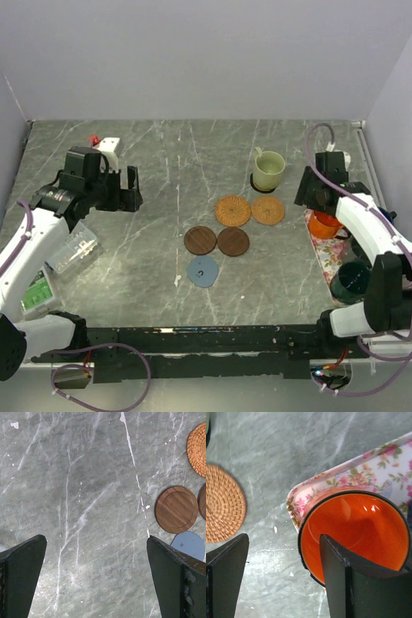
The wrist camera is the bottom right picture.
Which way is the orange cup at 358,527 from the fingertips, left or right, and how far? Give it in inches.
That's 3.3 inches to the right.
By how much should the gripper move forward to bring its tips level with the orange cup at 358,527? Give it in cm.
That'd be 4.3 centimeters.
